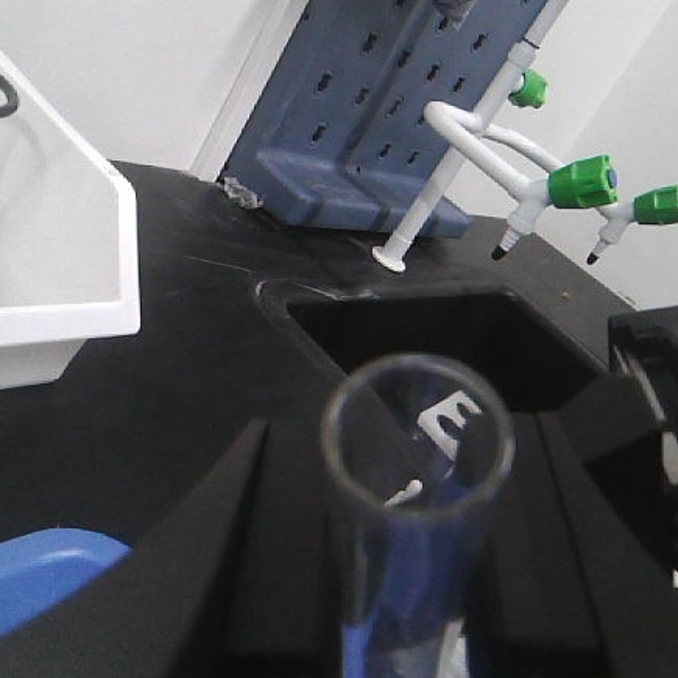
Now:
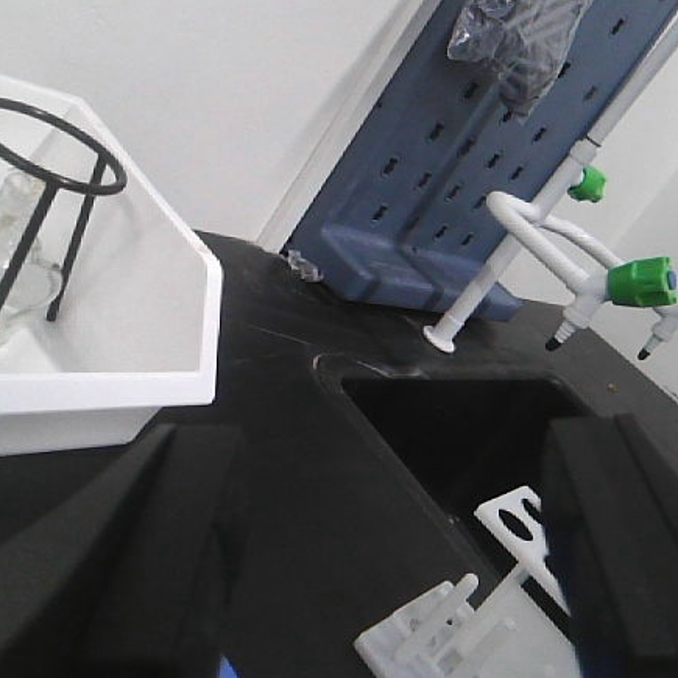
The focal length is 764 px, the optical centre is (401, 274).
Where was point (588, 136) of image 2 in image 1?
[525, 38]
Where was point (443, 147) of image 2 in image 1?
[379, 59]
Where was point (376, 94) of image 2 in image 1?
[301, 5]
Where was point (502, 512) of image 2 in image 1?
[440, 417]
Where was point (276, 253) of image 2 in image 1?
[212, 181]
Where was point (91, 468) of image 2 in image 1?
[16, 408]
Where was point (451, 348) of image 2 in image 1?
[401, 267]
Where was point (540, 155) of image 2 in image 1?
[481, 63]
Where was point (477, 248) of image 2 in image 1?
[424, 165]
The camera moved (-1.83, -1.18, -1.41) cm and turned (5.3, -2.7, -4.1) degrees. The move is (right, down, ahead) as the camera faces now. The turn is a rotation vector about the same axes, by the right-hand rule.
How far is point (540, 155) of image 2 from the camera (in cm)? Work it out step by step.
Match in image 1: (481, 63)
Lens distortion: small
Without the rotation = (481, 63) rotated by (-5.3, 2.7, 4.1) degrees = (528, 144)
Parallax in x = 528 - 540 = -12 px
Pixels from centre = 528 - 401 = 127 px
Depth = (focal length * move right - pixels from centre * move ahead) / parallax = (764 * (-1.83) - 127 * (-1.41)) / (-12) = (-1398.12 - (-179.07)) / (-12) = -1219.05 / (-12) = 101.6 cm
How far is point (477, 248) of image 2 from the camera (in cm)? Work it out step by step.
Match in image 1: (424, 165)
Lens distortion: small
Without the rotation = (424, 165) rotated by (-5.3, 2.7, 4.1) degrees = (465, 239)
Parallax in x = 465 - 477 = -12 px
Pixels from centre = 465 - 401 = 64 px
Depth = (focal length * move right - pixels from centre * move ahead) / parallax = (764 * (-1.83) - 64 * (-1.41)) / (-12) = (-1398.12 - (-90.24)) / (-12) = -1307.88 / (-12) = 109.0 cm
